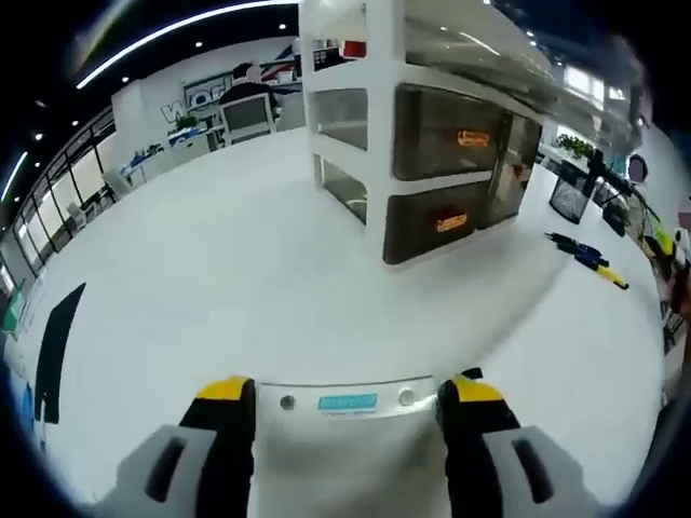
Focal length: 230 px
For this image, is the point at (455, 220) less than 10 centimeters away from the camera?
No

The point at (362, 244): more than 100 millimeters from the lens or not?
Yes

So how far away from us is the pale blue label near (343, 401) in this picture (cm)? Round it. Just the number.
11

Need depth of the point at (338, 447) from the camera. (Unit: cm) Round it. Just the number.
9

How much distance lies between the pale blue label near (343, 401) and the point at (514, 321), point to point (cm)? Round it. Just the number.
14

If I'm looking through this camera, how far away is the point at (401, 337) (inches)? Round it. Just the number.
6

